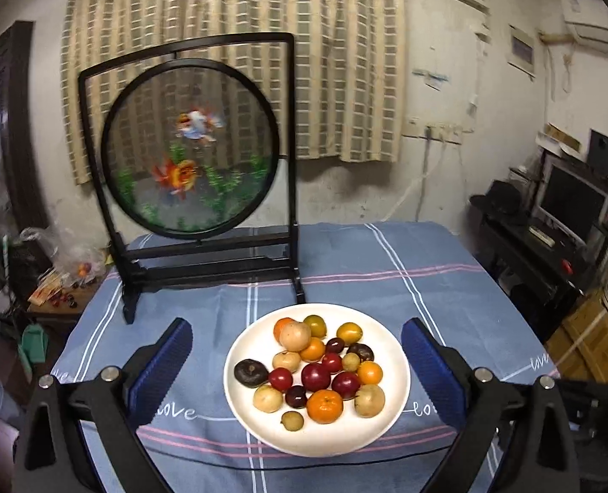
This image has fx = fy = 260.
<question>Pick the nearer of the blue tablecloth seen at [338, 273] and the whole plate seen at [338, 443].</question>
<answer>The whole plate.</answer>
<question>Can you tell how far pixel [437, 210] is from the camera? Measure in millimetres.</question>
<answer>Approx. 1230 millimeters.</answer>
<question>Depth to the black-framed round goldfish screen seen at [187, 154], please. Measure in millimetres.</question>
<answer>Approx. 356 millimeters.</answer>
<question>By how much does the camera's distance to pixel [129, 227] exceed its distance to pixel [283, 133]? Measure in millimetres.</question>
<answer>Approx. 682 millimeters.</answer>
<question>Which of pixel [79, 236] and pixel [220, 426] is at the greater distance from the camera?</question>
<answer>Pixel [79, 236].</answer>
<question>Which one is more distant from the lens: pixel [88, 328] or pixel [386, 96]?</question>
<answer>Pixel [386, 96].</answer>
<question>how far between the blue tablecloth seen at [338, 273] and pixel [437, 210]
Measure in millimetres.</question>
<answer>Approx. 967 millimeters.</answer>
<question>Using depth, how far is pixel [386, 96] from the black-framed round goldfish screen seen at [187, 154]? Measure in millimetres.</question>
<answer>Approx. 796 millimeters.</answer>
